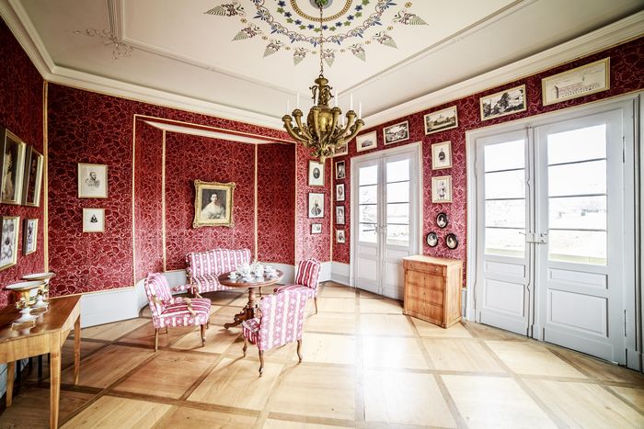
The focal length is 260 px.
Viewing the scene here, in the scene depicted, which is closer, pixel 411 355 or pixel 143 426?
pixel 143 426

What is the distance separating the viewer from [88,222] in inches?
157

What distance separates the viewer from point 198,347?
3439mm

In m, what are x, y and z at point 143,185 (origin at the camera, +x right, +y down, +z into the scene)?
(-3.34, -0.55, 4.93)

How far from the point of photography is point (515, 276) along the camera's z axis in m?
3.77

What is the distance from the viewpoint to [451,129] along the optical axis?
4.48 metres

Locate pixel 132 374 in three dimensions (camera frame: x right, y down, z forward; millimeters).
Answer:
(-2043, 1730, 2844)

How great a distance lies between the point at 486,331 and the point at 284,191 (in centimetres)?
480

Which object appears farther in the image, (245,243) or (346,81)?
(245,243)

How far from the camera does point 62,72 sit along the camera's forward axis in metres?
3.71

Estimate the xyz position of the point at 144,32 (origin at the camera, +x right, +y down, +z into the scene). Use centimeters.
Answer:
(-204, -210, 304)

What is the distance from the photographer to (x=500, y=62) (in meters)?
3.65

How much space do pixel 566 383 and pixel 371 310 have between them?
264 centimetres

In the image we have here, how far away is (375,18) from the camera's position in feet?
9.31

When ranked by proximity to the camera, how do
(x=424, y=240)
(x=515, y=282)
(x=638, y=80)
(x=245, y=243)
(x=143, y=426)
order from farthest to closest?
(x=245, y=243), (x=424, y=240), (x=515, y=282), (x=638, y=80), (x=143, y=426)

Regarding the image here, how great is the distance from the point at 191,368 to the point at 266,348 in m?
0.94

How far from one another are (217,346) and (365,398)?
2.05 meters

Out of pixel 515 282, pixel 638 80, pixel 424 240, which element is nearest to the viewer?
pixel 638 80

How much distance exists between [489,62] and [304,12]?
104 inches

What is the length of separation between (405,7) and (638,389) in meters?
4.42

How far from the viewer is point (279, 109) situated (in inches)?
212

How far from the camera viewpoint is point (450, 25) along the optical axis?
290cm

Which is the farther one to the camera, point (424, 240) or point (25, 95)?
point (424, 240)
